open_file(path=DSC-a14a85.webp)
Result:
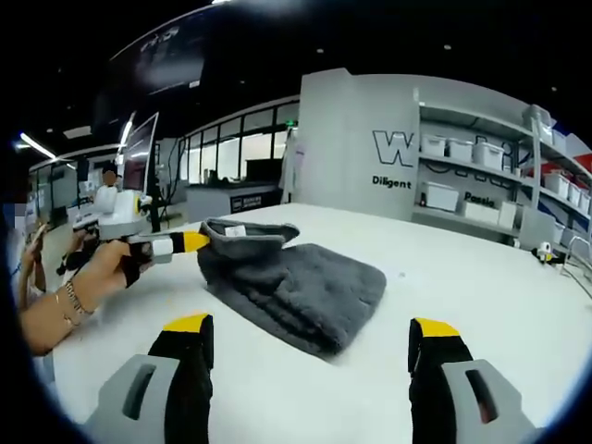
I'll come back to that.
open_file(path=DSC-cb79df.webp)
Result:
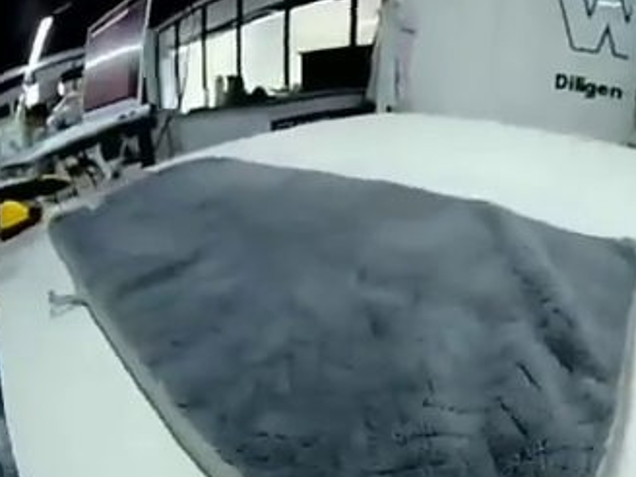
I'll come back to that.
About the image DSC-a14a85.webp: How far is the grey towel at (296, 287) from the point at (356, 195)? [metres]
~2.55 m.
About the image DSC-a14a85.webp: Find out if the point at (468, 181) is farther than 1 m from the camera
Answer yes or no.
Yes.
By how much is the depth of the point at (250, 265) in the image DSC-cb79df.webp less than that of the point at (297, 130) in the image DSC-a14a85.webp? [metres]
2.36 m.
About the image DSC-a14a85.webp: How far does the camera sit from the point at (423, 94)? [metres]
~1.81 m.
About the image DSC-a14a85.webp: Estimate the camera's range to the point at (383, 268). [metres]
~0.40 m.
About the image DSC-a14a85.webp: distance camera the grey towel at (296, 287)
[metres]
~0.24 m.
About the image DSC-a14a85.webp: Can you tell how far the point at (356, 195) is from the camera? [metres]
~2.63 m.
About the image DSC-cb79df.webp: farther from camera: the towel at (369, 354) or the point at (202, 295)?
The point at (202, 295).
